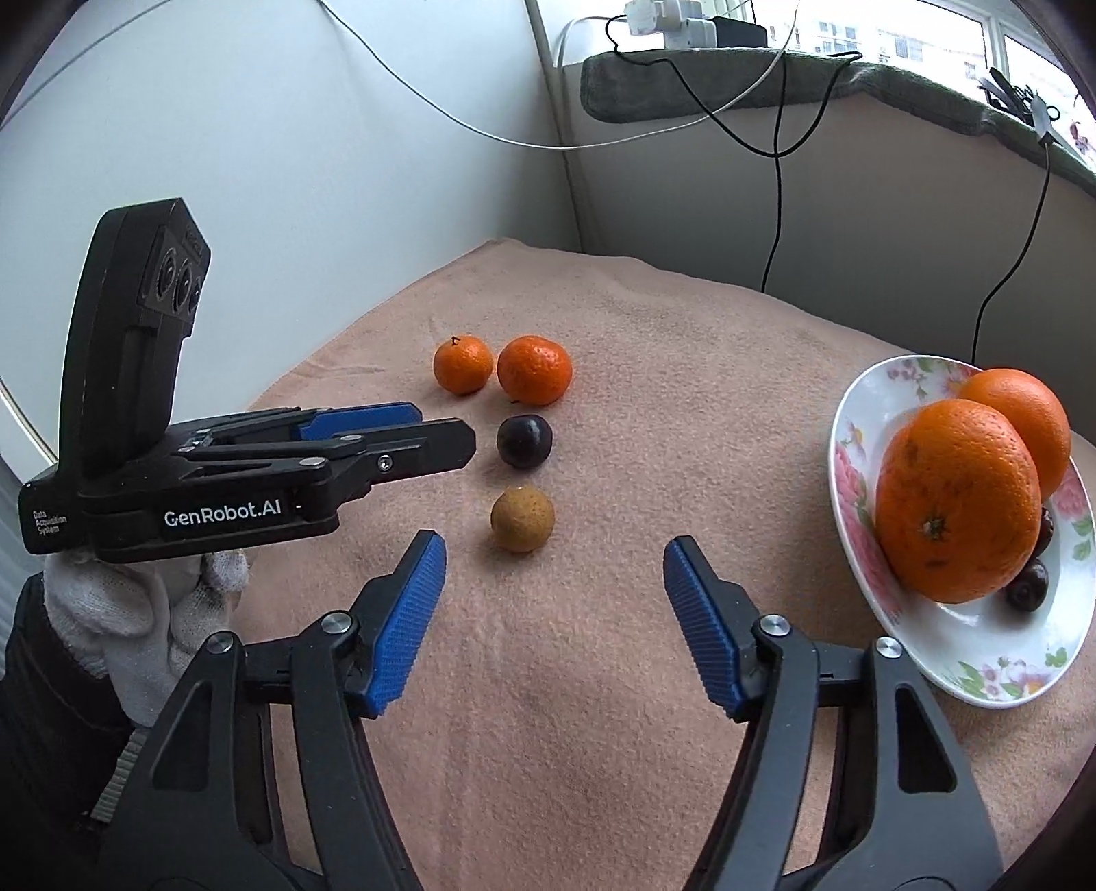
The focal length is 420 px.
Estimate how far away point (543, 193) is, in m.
0.454
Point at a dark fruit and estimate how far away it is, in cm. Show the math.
Location: (522, 441)
Opposite edges: (496, 441), (552, 441)
Apparent size = 552 - 496 = 56 px
Real size ~ 2.7 cm
Distance = focal length * real size / apparent size = 420 * 2.7 / 56 = 20.2 cm
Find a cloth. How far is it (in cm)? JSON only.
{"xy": [553, 747], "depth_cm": 11.4}
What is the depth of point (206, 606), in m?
0.101
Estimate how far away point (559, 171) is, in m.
0.457
